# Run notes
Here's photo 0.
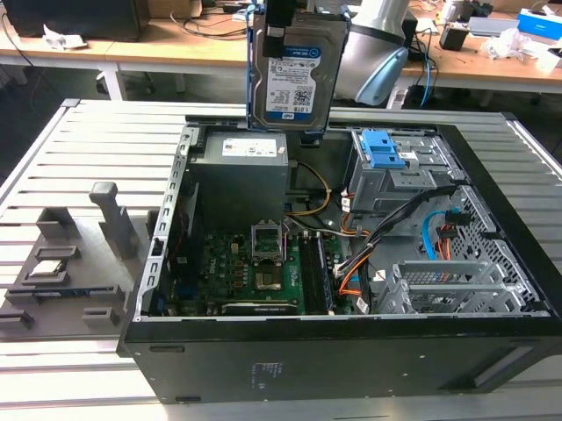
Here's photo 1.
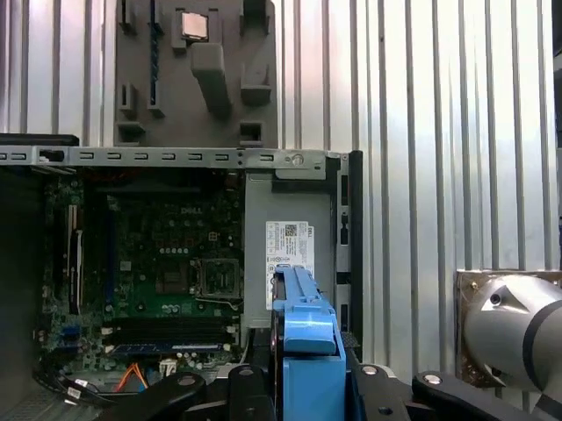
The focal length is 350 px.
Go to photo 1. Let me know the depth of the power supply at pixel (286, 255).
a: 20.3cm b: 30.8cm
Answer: b: 30.8cm
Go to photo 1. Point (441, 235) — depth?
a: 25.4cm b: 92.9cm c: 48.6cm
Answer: c: 48.6cm
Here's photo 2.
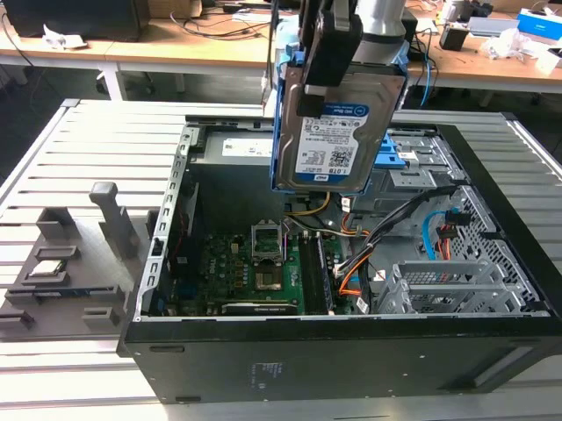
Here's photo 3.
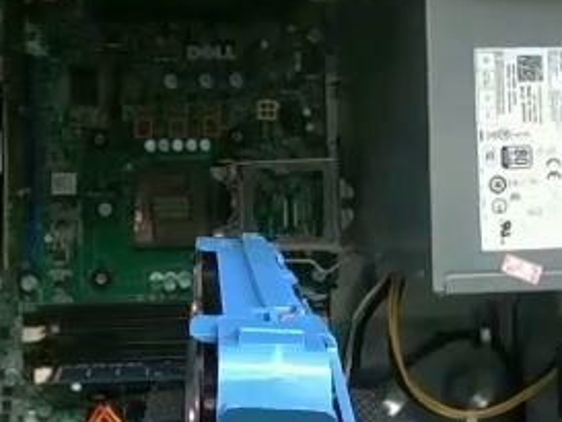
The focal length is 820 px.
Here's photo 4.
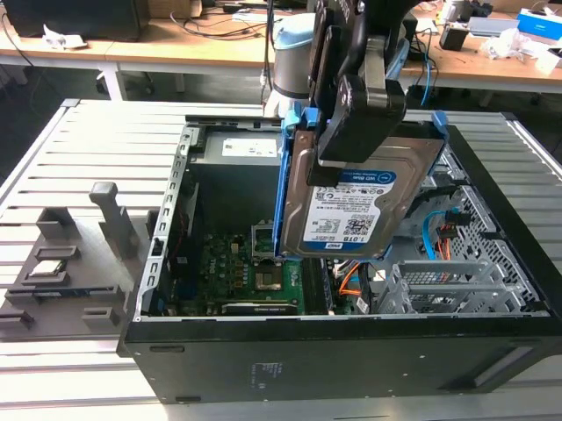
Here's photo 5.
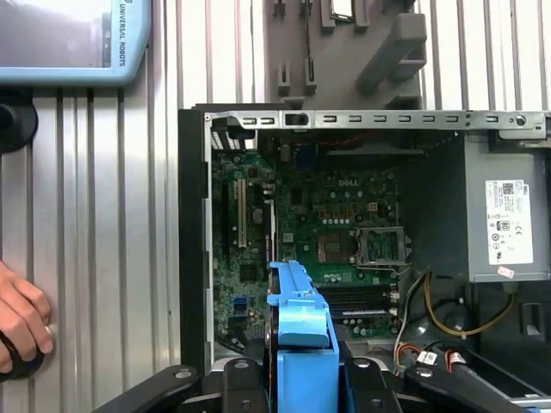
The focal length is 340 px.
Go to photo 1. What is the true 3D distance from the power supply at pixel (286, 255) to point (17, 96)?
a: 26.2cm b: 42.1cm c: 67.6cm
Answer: b: 42.1cm
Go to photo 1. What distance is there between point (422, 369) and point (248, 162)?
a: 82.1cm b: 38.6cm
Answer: b: 38.6cm
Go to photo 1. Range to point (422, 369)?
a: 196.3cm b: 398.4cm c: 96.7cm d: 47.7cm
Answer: d: 47.7cm
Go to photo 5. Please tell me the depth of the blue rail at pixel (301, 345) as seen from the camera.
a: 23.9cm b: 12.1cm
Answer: b: 12.1cm
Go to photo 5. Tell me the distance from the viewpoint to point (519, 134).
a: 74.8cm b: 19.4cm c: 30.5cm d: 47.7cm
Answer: c: 30.5cm
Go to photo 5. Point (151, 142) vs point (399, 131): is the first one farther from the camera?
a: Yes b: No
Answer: a: Yes
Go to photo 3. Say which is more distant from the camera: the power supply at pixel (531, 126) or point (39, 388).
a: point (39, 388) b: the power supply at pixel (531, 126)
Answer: a: point (39, 388)
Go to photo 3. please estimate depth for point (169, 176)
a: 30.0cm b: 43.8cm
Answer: b: 43.8cm
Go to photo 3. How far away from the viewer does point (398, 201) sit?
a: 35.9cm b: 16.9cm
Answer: a: 35.9cm
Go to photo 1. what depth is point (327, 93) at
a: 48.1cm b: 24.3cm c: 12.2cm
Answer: a: 48.1cm
